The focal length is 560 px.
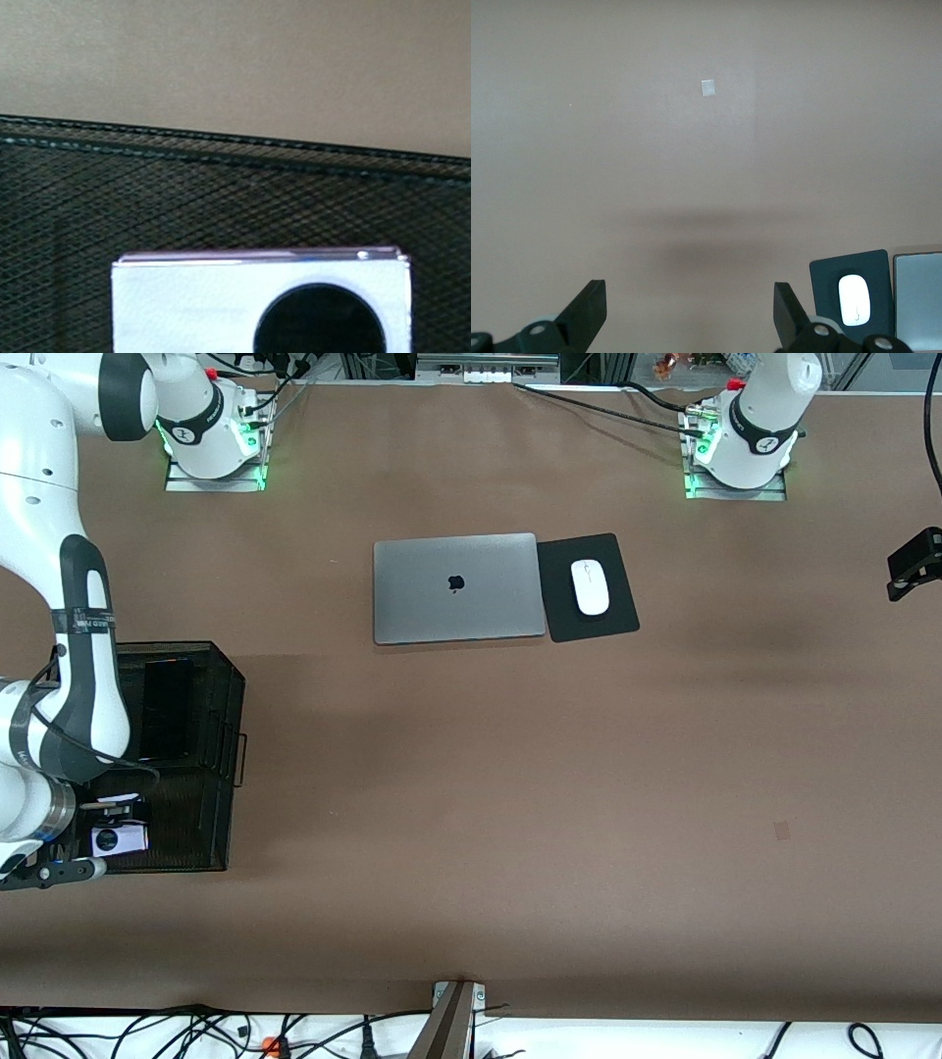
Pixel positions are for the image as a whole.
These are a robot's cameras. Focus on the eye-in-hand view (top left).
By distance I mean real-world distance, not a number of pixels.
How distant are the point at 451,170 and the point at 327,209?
0.169ft

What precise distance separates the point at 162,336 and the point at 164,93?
0.11m

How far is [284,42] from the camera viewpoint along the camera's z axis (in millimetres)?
215

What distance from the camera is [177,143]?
225 millimetres

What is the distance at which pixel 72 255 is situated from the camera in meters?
0.24

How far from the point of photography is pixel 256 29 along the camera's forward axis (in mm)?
216

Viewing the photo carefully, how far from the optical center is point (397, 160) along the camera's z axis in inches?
8.34

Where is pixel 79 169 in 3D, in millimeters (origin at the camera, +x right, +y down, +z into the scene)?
(-62, -3, 232)

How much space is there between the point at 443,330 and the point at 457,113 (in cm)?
9.0

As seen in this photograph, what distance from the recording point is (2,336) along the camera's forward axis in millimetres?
248

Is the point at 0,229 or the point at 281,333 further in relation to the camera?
the point at 0,229

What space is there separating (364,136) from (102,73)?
106mm

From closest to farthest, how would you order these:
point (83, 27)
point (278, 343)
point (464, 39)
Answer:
point (278, 343), point (464, 39), point (83, 27)

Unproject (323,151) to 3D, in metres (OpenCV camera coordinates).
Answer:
(0.034, -0.009, 0.216)

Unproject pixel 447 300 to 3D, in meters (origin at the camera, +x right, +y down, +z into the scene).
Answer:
(0.087, 0.051, 0.217)

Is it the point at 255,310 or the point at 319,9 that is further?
the point at 319,9

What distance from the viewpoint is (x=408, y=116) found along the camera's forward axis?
21.1 cm

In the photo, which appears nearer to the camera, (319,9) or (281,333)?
(281,333)

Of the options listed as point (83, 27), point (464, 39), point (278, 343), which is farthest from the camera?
point (83, 27)

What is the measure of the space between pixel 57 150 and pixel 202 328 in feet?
0.41

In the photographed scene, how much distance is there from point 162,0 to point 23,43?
0.06 meters

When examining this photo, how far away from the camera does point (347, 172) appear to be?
7.91 inches

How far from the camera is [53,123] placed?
0.23m
